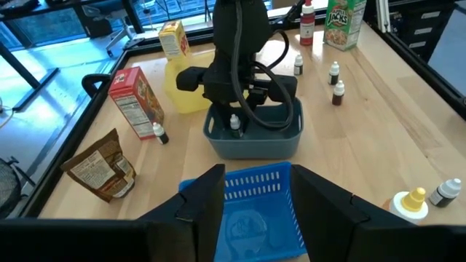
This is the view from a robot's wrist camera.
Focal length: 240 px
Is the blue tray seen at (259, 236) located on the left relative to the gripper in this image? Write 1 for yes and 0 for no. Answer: 0
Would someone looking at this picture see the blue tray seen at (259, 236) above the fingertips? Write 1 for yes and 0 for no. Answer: 0.
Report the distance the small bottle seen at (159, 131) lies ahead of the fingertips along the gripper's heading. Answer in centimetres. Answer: ~31.0 cm.
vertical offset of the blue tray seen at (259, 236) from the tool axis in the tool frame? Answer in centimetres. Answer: Down 17.5 cm.
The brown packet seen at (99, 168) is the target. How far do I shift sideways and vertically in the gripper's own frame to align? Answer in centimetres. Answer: Left 20.7 cm, then down 10.8 cm.
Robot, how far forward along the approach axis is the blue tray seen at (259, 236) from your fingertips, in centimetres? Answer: ~14.6 cm.
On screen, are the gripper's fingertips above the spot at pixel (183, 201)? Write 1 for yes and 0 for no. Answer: 1.
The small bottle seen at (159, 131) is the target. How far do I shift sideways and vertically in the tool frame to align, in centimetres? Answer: Left 15.1 cm, then down 8.9 cm.
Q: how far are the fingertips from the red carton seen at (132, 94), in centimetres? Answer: ~34.9 cm.
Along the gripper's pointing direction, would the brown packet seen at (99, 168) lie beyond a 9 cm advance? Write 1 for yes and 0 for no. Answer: 1
